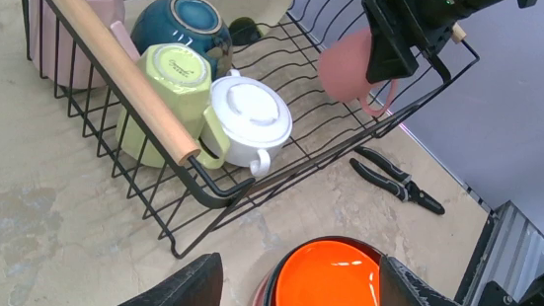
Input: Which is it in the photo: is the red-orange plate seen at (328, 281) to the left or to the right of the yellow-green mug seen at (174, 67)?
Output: Right
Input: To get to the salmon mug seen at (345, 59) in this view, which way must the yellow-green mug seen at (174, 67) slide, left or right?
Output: Right
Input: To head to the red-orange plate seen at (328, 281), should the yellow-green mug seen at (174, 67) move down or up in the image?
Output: Down
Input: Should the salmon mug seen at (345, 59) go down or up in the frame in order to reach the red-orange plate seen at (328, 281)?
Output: Down
